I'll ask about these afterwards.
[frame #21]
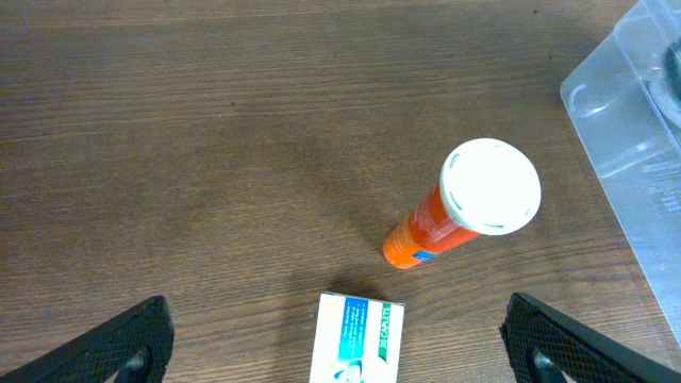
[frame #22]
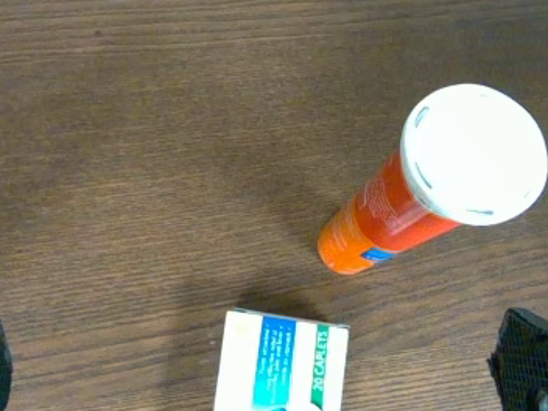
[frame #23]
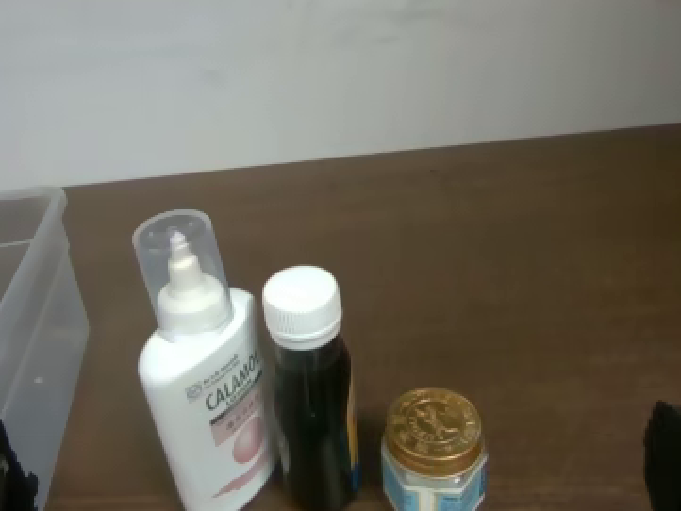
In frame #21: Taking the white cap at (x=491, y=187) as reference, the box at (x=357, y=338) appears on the left side in the photo.
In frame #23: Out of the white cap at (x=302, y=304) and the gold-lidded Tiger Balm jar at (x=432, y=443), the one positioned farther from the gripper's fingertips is the gold-lidded Tiger Balm jar.
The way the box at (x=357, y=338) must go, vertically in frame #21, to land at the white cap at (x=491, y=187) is up.
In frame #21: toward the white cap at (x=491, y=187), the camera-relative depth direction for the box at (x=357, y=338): closer
